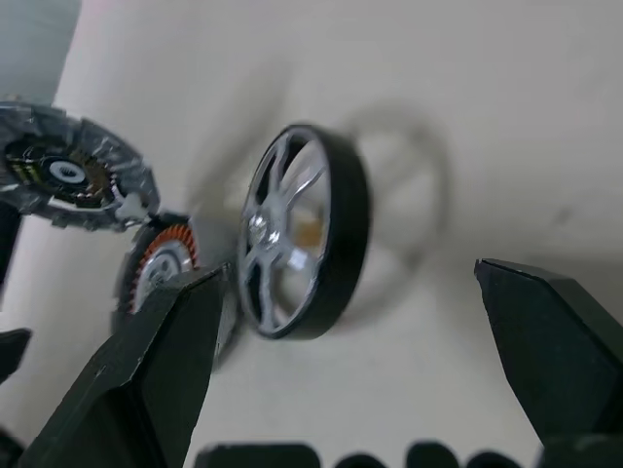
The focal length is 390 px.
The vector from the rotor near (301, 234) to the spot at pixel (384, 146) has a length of 4.8 cm.
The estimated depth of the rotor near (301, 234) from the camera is 14.5 cm.
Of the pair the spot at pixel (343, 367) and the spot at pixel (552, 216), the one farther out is the spot at pixel (343, 367).
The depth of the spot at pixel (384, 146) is 15.2 cm.
